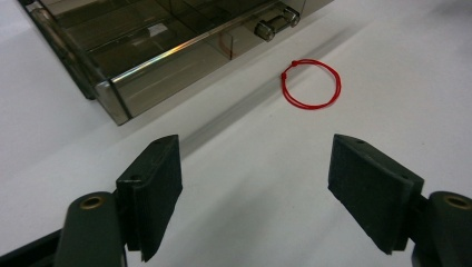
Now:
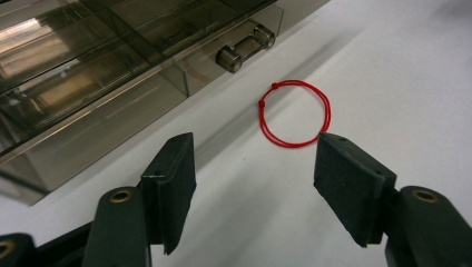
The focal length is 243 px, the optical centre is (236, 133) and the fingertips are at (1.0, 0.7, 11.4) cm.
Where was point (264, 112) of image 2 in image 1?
[286, 82]
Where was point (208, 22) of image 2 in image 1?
[239, 10]
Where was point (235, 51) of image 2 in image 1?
[269, 24]
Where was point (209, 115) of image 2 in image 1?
[240, 83]
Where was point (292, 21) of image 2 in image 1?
[311, 8]
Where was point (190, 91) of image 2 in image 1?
[233, 54]
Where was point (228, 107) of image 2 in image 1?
[256, 78]
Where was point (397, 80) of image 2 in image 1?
[397, 63]
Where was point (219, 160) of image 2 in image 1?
[250, 116]
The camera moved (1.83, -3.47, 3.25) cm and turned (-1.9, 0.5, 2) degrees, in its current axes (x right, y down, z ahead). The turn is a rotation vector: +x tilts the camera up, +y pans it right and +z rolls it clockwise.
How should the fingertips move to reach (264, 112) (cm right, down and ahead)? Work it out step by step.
In image 1: (286, 82)
Lens distortion: small
Without the rotation = (286, 82) rotated by (1.9, -0.5, -2) degrees = (282, 72)
Disparity in y = 72 - 112 = -40 px
Pixels from centre = 72 - 133 = -61 px
Depth = (focal length * move down - pixels from centre * move ahead) / disparity = (243 * (-3.47) - (-61) * 3.25) / (-40) = (-843.21 - (-198.25)) / (-40) = -644.96 / (-40) = 16.1 cm
Right of the camera = (x - centre x) * depth / focal length = (264 - 236) * 16.1 / 243 = 1.9 cm
Down from the camera = (y - centre y) * depth / focal length = (112 - 133) * 16.1 / 243 = -1.4 cm
Offset = (right, down, depth) - fingertips = (1.9, -1.4, 16.1) - (1.0, 0.7, 11.4) = (0.9, -2.1, 4.7) cm
Between the fingers? no
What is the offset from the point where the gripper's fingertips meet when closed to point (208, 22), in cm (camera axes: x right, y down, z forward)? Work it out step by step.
In image 1: (239, 10)
Lens distortion: small
Without the rotation = (239, 10) rotated by (1.9, -0.5, -2) degrees = (232, 0)
Disparity in x = 232 - 208 = 24 px
Pixels from centre = 232 - 236 = -4 px
Depth = (focal length * move right - pixels from centre * move ahead) / disparity = (243 * 1.83 - (-4) * 3.25) / 24 = (444.69 - (-13)) / 24 = 457.69 / 24 = 19.1 cm
Right of the camera = (x - centre x) * depth / focal length = (208 - 236) * 19.1 / 243 = -2.2 cm
Down from the camera = (y - centre y) * depth / focal length = (22 - 133) * 19.1 / 243 = -8.7 cm
Offset = (right, down, depth) - fingertips = (-2.2, -8.7, 19.1) - (1.0, 0.7, 11.4) = (-3.2, -9.4, 7.7) cm
Between the fingers? no
